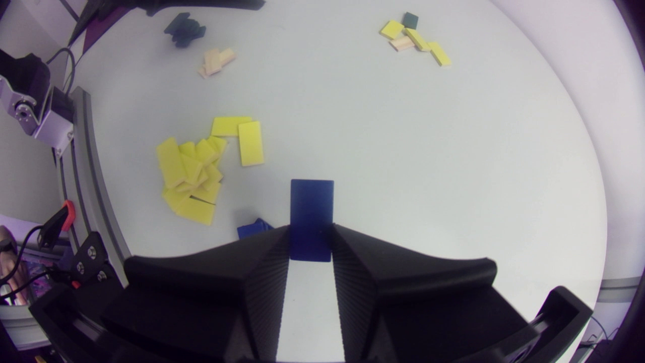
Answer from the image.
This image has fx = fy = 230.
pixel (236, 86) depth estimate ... 24 cm
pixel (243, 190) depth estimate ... 21 cm
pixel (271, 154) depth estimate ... 22 cm
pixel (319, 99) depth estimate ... 24 cm
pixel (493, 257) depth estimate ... 19 cm
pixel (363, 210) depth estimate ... 21 cm
